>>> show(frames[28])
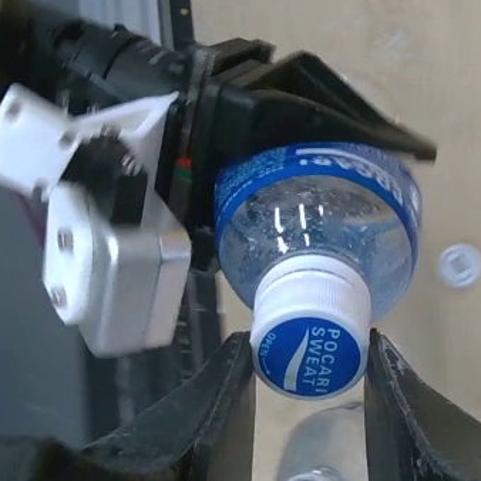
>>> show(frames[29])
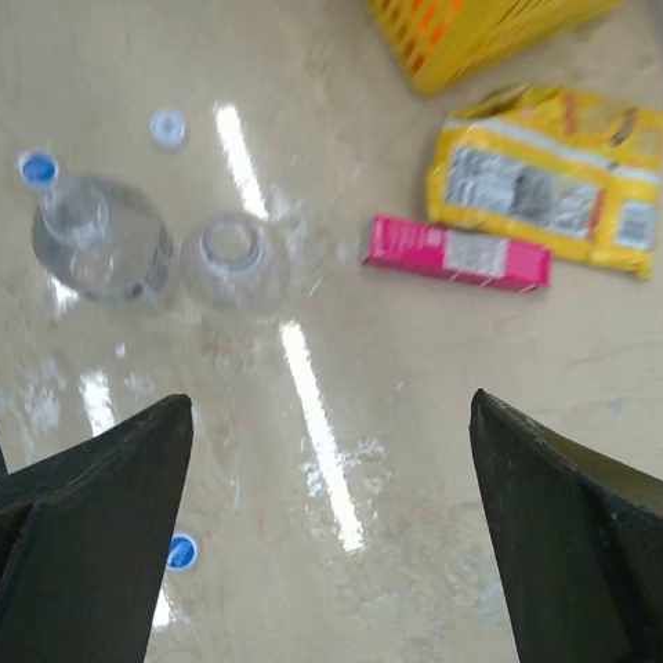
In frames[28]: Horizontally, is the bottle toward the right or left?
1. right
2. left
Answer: 1
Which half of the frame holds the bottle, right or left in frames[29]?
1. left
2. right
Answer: 1
